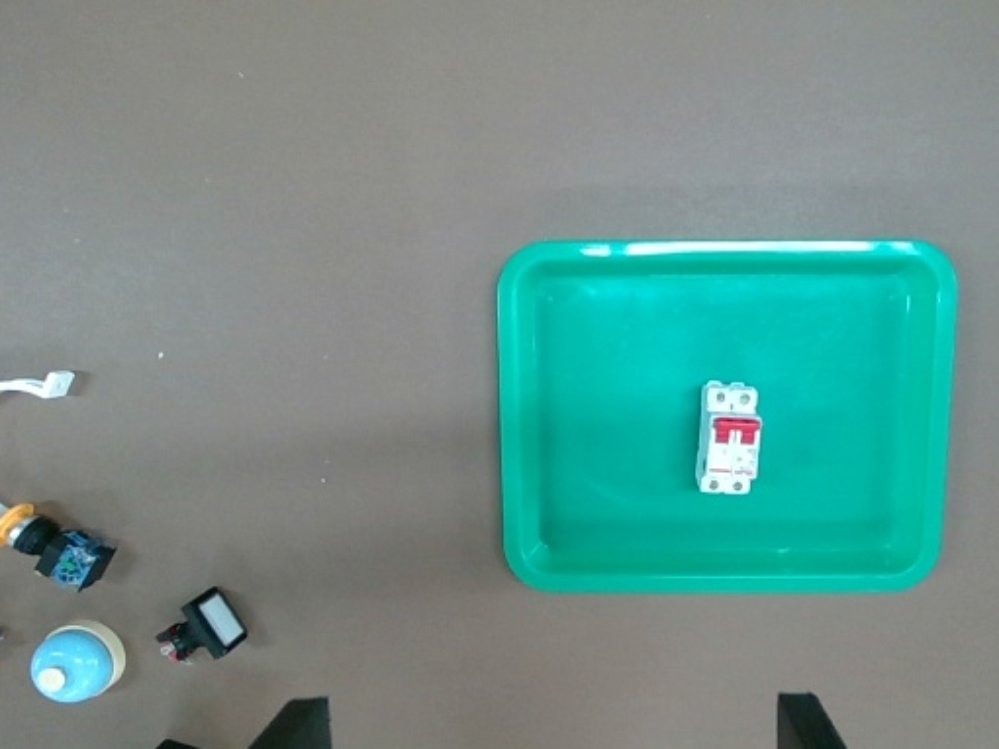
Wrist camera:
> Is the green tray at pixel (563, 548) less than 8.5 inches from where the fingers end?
no
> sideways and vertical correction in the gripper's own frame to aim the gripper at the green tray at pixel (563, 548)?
left by 0.7 inches; down by 3.3 inches
